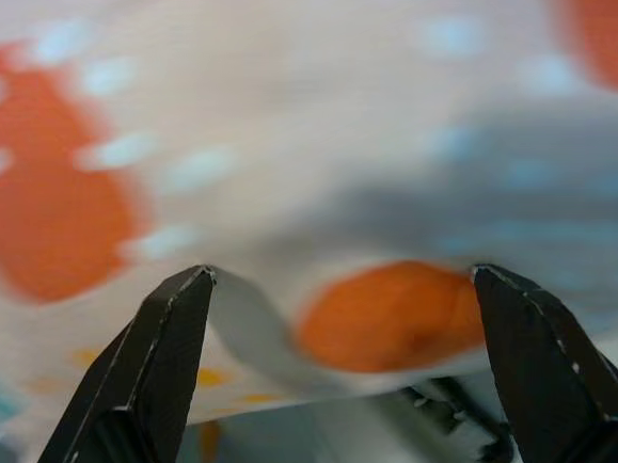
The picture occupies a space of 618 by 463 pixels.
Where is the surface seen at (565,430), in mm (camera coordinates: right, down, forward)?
(44, 34, 73)

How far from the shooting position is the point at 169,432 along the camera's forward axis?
0.267 ft

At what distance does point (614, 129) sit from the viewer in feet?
0.289

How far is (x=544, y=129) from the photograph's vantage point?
0.088m

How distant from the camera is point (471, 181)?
0.095 meters

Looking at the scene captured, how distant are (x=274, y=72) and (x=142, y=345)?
56 millimetres

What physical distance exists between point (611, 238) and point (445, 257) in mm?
40

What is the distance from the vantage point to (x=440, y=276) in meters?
0.113

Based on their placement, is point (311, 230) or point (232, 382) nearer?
point (311, 230)

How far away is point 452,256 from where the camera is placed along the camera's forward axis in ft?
0.358

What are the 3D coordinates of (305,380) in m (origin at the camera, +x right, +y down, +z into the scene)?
(-0.001, 0.048, 0.139)

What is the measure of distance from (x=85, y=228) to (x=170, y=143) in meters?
0.031

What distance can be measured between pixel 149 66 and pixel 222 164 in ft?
0.075

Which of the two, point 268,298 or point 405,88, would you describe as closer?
point 405,88

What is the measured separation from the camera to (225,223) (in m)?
0.100

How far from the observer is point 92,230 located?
3.99 inches

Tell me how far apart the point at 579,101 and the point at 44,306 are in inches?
5.25

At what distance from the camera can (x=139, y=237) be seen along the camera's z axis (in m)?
0.102

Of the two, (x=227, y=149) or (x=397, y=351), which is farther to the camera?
(x=397, y=351)

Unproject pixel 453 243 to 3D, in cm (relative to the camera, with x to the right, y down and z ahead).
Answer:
(3.5, 0.3, 10.6)

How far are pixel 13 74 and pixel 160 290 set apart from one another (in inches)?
1.98
